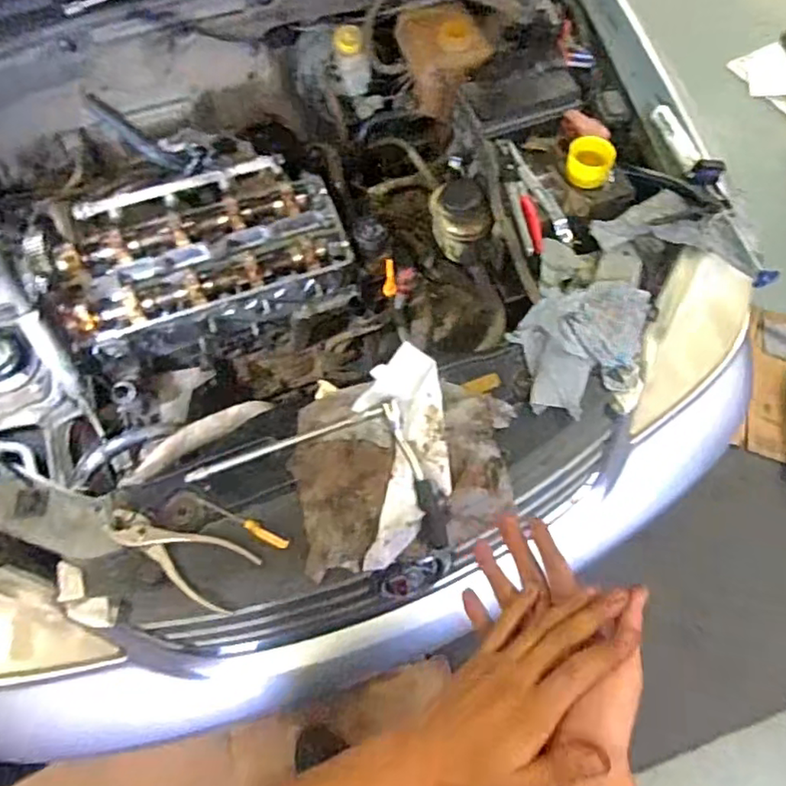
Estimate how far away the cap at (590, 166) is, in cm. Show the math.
Opposite edges: (590, 135), (590, 190)
Physical span ~ 9.1 cm
Apparent span = 190 - 135 = 55 px
Focal length ~ 610 px
Depth = focal length * physical span / apparent span = 610 * 9.1 / 55 = 100.9 cm
